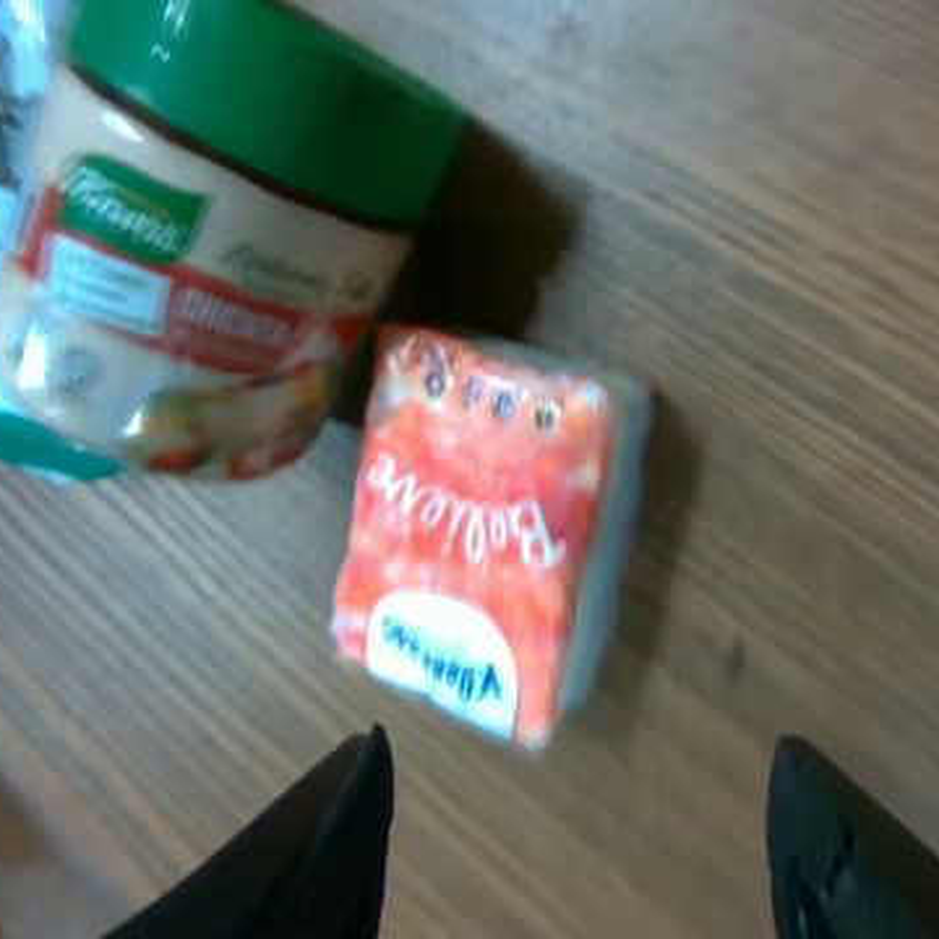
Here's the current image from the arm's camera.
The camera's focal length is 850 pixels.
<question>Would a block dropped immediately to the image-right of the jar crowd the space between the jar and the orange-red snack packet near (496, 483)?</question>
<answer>Yes</answer>
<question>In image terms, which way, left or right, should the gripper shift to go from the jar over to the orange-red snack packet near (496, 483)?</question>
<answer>Right</answer>
